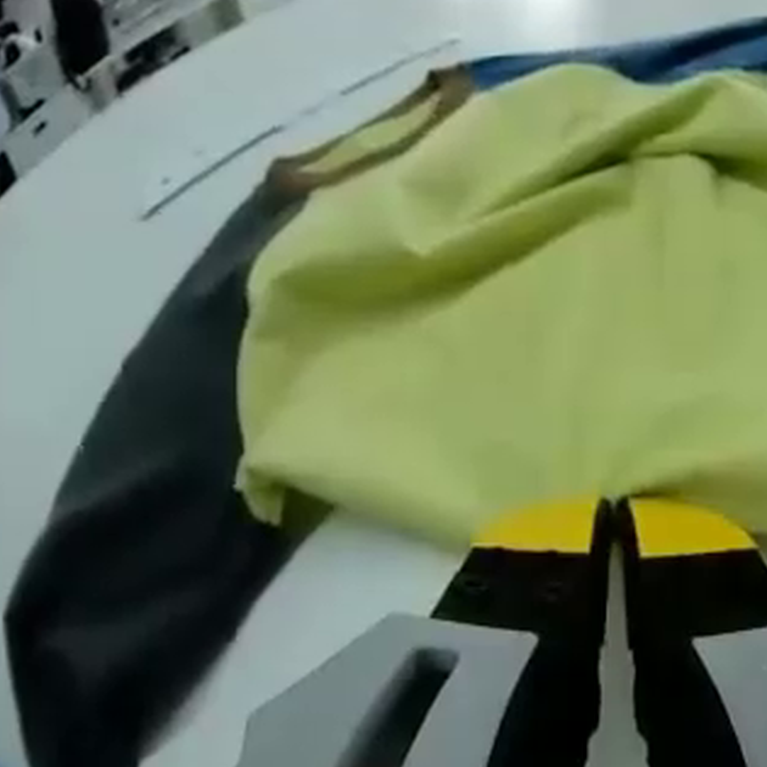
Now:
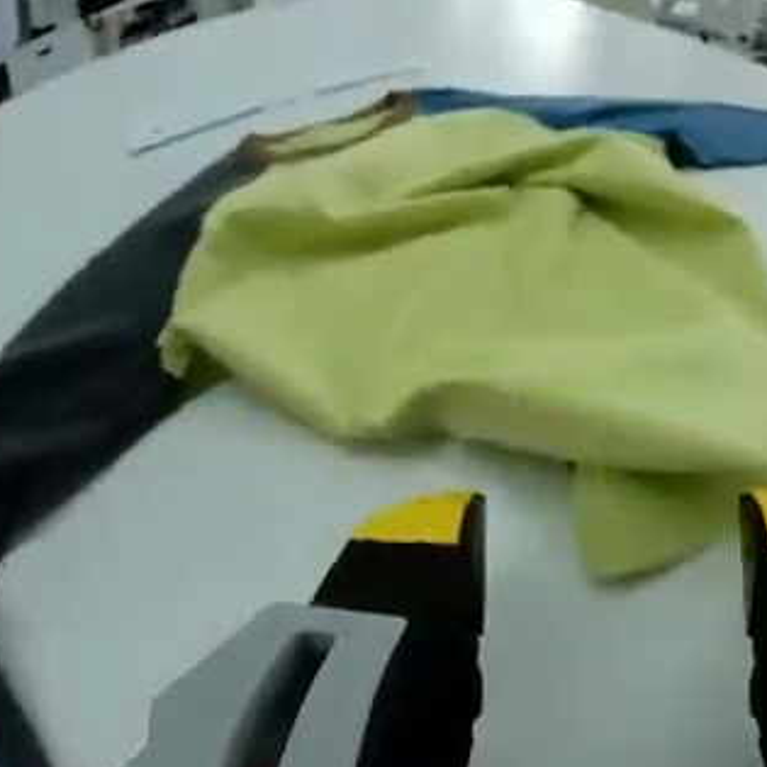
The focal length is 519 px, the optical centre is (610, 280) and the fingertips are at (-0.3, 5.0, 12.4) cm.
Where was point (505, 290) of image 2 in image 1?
[666, 307]
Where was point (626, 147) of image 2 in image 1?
[742, 90]
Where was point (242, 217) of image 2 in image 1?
[296, 275]
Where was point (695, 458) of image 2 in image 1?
out of view
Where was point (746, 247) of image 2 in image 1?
out of view
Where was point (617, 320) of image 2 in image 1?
out of view
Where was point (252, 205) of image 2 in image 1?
[305, 256]
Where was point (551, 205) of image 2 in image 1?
[681, 180]
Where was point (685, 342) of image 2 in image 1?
out of view
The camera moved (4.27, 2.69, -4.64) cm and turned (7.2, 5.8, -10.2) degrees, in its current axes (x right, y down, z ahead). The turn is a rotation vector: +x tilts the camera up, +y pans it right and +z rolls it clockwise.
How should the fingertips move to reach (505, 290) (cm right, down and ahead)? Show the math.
Same point in image 1: (666, 307)
Lens distortion: small
Without the rotation = (666, 307) rotated by (-7.2, -5.8, 10.2) degrees = (602, 378)
Disparity in x = 602 - 505 = 97 px
Pixels from centre = 602 - 610 = -8 px
Depth = (focal length * move right - pixels from centre * move ahead) / disparity = (519 * 4.27 - (-8) * (-4.64)) / 97 = (2216.13 - 37.12) / 97 = 2179.01 / 97 = 22.5 cm
Right of the camera = (x - centre x) * depth / focal length = (505 - 610) * 22.5 / 519 = -4.6 cm
Down from the camera = (y - centre y) * depth / focal length = (290 - 280) * 22.5 / 519 = 0.4 cm
Offset = (right, down, depth) - fingertips = (-4.6, 0.4, 22.5) - (-0.3, 5.0, 12.4) = (-4.3, -4.6, 10.1) cm
If I closed now, would that point be between the fingertips? no
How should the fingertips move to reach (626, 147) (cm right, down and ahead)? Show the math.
Same point in image 1: (742, 90)
Lens distortion: too large to triangulate
Estimated depth ≈ 28.4 cm
Right of the camera ≈ 0.9 cm
Down from the camera ≈ -7.5 cm
Offset = (right, down, depth) - fingertips = (0.9, -7.5, 28.4) - (-0.3, 5.0, 12.4) = (1.2, -12.5, 16.0) cm
If I closed now, would that point be between the fingertips? no
